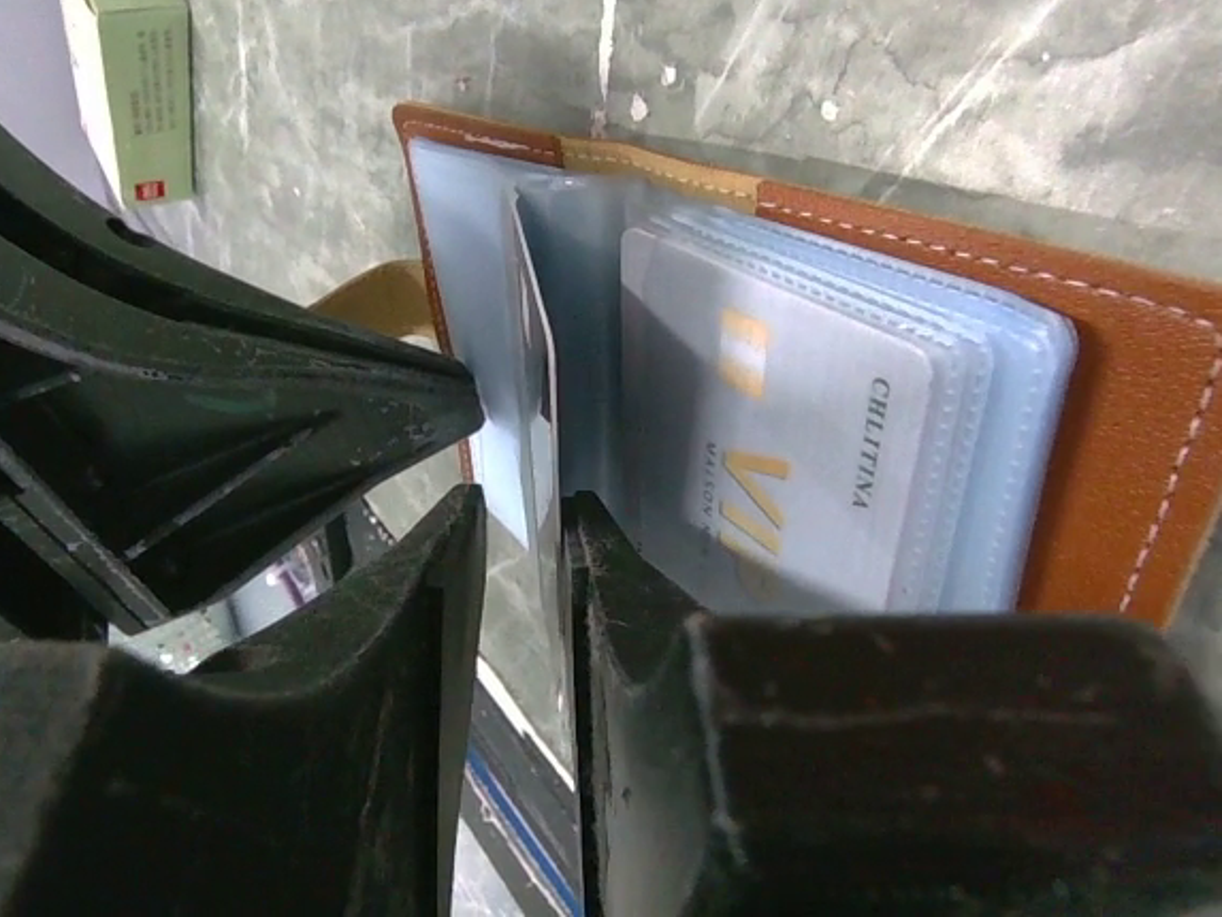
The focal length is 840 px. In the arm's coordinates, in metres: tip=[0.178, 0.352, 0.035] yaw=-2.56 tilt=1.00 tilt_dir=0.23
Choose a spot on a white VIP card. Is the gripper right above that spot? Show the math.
White VIP card: at (775, 406)
Spot straight below the gripper: (641, 449)
Error right in the picture ~ 0.038 m
Error up in the picture ~ 0.036 m
Picture right, in the arm's axes = (cos(yaw), sin(yaw)) = (cos(-2.56), sin(-2.56)) = (-0.836, -0.549)
Picture up, in the arm's axes = (-sin(yaw), cos(yaw)) = (0.549, -0.836)
Move = error right * picture right + error up * picture up = 0.038 * (-0.836, -0.549) + 0.036 * (0.549, -0.836) = (-0.012, -0.051) m
Goal = tip + move = (0.178, 0.352) + (-0.012, -0.051) = (0.166, 0.301) m
Length of the move = sqrt((-0.012)**2 + (-0.051)**2) = 0.052 m
Lined up (within 0.02 m)? 0.052 >= 0.02, so no
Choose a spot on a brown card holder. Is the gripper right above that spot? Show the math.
Brown card holder: at (1133, 474)
Spot straight below the gripper: (641, 449)
Error right in the picture ~ 0.075 m
Error up in the picture ~ 0.045 m (measured in the arm's xy plane; from this camera angle, the point appears below the landing spot)
Picture right, in the arm's axes = (cos(yaw), sin(yaw)) = (cos(-2.56), sin(-2.56)) = (-0.836, -0.549)
Picture up, in the arm's axes = (-sin(yaw), cos(yaw)) = (0.549, -0.836)
Move = error right * picture right + error up * picture up = 0.075 * (-0.836, -0.549) + 0.045 * (0.549, -0.836) = (-0.038, -0.079) m
Goal = tip + move = (0.178, 0.352) + (-0.038, -0.079) = (0.140, 0.273) m
Length of the move = sqrt((-0.038)**2 + (-0.079)**2) = 0.088 m
Lined up (within 0.02 m)? 0.088 >= 0.02, so no
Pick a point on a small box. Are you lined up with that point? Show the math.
Small box: at (124, 9)
Spot straight below the gripper: (641, 449)
Error right in the picture ~ -0.253 m
Error up in the picture ~ 0.048 m
Picture right, in the arm's axes = (cos(yaw), sin(yaw)) = (cos(-2.56), sin(-2.56)) = (-0.836, -0.549)
Picture up, in the arm's axes = (-sin(yaw), cos(yaw)) = (0.549, -0.836)
Move = error right * picture right + error up * picture up = -0.253 * (-0.836, -0.549) + 0.048 * (0.549, -0.836) = (0.238, 0.099) m
Goal = tip + move = (0.178, 0.352) + (0.238, 0.099) = (0.416, 0.451) m
Length of the move = sqrt(0.238**2 + 0.099**2) = 0.258 m
Lined up (within 0.02 m)? 0.258 >= 0.02, so no
